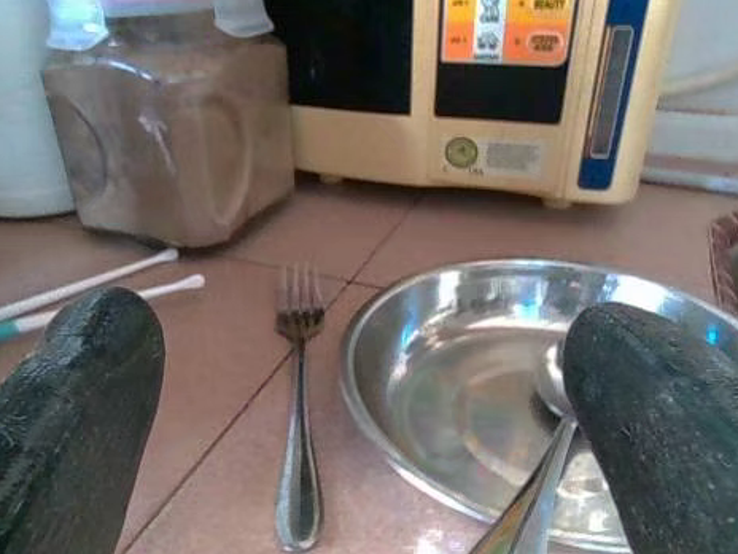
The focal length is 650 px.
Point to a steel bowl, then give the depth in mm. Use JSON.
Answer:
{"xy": [452, 397], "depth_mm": 262}

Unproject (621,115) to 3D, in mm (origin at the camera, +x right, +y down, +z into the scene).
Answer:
(138, -89, 364)

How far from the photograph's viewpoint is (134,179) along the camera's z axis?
350mm

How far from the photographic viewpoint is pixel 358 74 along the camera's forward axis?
0.394m

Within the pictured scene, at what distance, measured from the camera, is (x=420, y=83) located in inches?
15.12

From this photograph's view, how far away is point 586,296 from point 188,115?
0.214 m

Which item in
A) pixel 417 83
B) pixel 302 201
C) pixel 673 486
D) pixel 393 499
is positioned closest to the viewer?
pixel 673 486

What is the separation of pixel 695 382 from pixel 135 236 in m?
0.350

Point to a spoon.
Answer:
[524,508]

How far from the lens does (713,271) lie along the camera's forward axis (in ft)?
1.210

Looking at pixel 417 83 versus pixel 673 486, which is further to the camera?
pixel 417 83

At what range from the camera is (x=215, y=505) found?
0.726ft

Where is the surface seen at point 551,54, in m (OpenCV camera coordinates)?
(0.098, -0.120, 0.356)

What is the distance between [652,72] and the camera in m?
0.355

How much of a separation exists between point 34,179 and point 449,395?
11.94 inches

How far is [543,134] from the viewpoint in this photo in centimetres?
37.8

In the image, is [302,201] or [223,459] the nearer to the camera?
[223,459]

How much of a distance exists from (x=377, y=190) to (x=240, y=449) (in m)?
0.258

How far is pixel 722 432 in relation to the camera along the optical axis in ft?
0.228

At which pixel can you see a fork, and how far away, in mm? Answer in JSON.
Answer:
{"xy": [296, 427], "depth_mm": 253}
